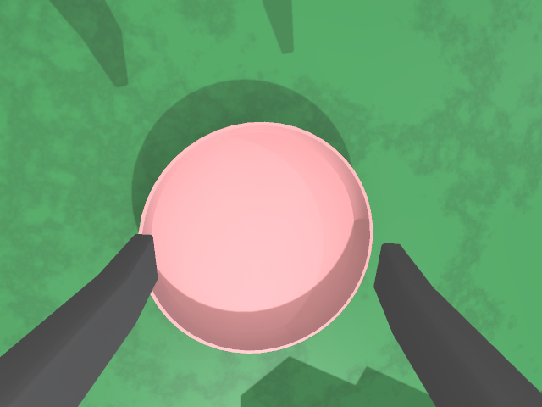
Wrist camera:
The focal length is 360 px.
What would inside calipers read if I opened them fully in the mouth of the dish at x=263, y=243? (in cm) 10.4 centimeters
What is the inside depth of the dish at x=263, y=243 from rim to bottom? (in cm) 1.2 centimeters
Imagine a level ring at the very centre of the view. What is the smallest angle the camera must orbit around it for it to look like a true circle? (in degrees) 15 deg
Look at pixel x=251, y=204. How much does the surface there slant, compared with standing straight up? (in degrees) 90 deg
